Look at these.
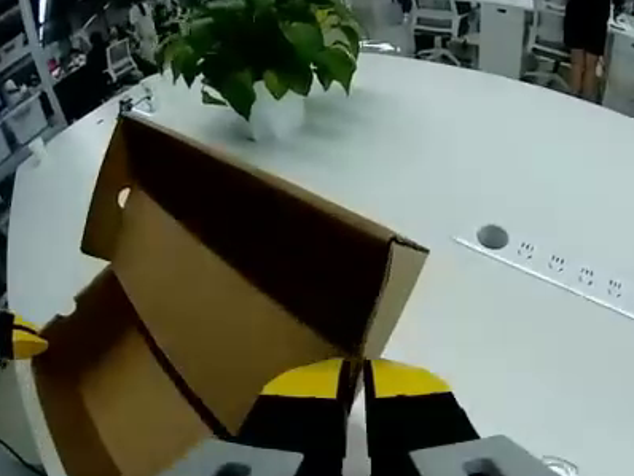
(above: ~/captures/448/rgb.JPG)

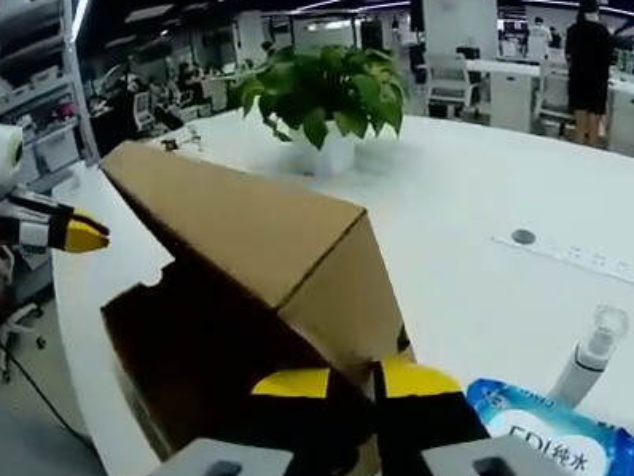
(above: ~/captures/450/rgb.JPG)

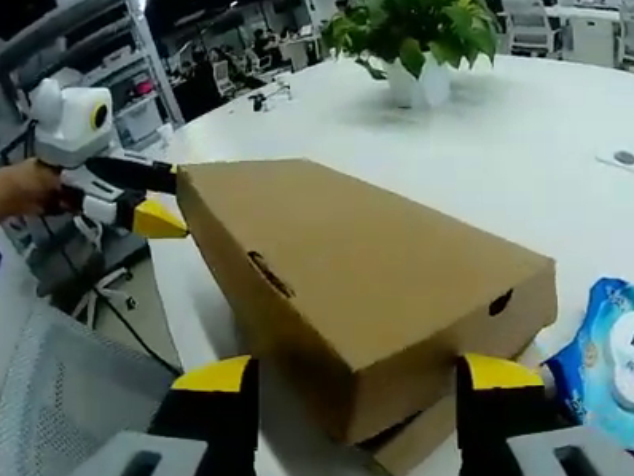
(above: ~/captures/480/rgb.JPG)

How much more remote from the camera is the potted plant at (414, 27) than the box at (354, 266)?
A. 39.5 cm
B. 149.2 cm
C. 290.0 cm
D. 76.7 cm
A. 39.5 cm
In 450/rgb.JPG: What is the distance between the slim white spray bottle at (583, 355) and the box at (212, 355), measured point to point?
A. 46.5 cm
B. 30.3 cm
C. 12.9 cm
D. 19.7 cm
B. 30.3 cm
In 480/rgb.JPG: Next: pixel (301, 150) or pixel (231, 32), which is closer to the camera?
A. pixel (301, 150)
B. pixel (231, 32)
A. pixel (301, 150)
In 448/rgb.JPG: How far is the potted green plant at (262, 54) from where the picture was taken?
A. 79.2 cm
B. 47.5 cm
B. 47.5 cm
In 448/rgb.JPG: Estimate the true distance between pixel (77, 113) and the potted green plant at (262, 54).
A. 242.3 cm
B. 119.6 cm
A. 242.3 cm
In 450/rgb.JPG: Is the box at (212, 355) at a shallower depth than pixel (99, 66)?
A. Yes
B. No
A. Yes
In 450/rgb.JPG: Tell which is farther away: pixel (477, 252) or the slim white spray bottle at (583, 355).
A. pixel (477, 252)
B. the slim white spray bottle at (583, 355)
A. pixel (477, 252)
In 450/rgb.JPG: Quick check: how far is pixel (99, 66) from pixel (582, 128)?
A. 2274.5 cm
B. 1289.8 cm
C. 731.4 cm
C. 731.4 cm
